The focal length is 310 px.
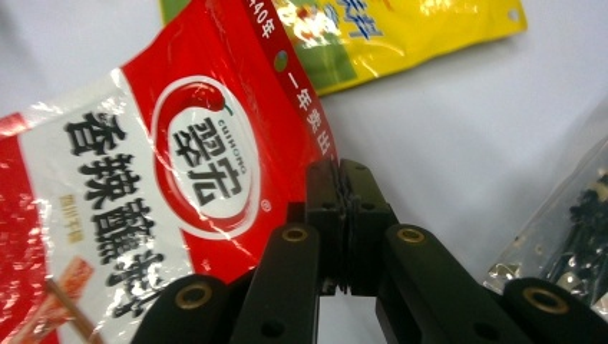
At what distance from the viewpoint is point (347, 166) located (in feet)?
0.355

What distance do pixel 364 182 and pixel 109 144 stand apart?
0.142 meters

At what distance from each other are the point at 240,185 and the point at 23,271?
0.103 metres

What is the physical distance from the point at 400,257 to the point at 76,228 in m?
0.153

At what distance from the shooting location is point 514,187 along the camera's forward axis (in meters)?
0.148

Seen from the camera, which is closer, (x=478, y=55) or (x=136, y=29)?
(x=478, y=55)

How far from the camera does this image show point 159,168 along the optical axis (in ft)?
0.521

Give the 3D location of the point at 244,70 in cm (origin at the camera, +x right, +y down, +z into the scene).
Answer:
(-2.9, -5.0, 15.4)

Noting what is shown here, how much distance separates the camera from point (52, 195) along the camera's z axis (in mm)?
152

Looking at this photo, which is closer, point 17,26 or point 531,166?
point 531,166

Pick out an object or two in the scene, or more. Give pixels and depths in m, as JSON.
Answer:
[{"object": "yellow-green spouted pouch", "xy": [359, 36], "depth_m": 0.167}, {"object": "red seasoning pouch", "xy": [142, 165], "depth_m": 0.161}]

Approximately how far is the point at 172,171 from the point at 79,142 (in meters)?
0.053

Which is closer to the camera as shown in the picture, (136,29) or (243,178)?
(243,178)

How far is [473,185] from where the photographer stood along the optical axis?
0.150 meters

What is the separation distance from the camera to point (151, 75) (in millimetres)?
170

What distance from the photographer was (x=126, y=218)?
150 mm

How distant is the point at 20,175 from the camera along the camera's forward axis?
0.152m

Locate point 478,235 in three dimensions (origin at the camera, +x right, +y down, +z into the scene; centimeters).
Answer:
(8.0, 2.9, 14.2)
